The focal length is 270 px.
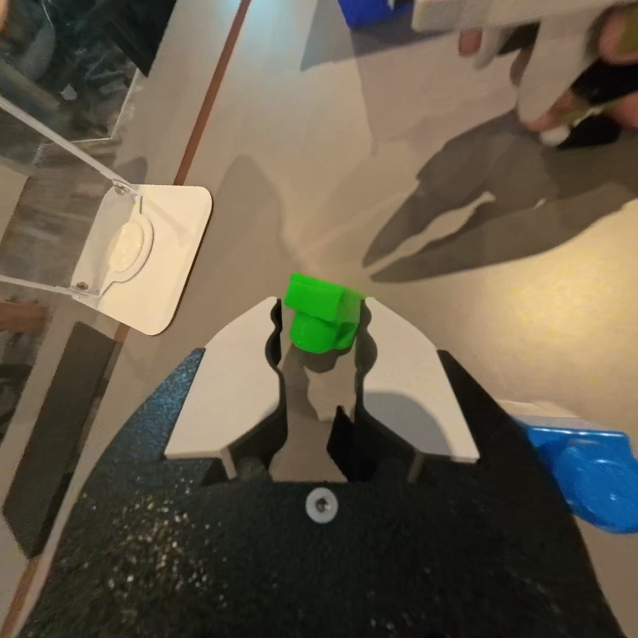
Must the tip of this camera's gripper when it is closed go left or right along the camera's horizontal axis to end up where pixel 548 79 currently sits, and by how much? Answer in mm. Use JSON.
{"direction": "right", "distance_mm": 79}

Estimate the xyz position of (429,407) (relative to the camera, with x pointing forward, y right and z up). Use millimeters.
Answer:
(73, 30, -24)

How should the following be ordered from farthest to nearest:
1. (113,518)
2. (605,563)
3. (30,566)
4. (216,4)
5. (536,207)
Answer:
1. (216,4)
2. (30,566)
3. (536,207)
4. (605,563)
5. (113,518)

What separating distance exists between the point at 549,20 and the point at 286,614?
15.6 cm

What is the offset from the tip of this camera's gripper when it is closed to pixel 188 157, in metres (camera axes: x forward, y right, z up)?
(0.175, -0.157, 0.183)

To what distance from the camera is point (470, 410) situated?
72mm

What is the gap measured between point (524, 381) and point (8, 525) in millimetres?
561

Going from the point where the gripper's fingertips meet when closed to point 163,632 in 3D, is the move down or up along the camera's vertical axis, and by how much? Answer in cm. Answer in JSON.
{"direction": "down", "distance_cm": 5.2}

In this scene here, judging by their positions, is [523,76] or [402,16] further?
[402,16]

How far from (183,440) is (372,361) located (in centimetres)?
6.0

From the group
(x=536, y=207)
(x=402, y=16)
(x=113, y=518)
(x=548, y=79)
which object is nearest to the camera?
(x=113, y=518)

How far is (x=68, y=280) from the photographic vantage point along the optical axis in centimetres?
182.7

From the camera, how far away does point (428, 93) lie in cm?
20.5

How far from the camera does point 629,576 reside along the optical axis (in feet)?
0.388

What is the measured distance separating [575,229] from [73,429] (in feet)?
1.602

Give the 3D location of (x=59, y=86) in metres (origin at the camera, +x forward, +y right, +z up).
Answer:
(1.983, -1.921, 1.722)

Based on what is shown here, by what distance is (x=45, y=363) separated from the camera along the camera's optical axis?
1.199 feet

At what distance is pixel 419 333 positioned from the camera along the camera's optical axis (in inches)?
3.99

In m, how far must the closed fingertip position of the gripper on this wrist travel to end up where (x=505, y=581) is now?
0.117

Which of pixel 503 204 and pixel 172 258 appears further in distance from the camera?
pixel 172 258

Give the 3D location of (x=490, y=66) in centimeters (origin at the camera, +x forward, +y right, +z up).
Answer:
(18.8, 12.0, 17.7)

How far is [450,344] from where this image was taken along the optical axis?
166 millimetres

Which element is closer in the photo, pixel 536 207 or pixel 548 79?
pixel 548 79

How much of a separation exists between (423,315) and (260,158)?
0.733ft

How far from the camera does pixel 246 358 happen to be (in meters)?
0.089

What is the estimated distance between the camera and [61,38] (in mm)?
1908

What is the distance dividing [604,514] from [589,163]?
0.584ft
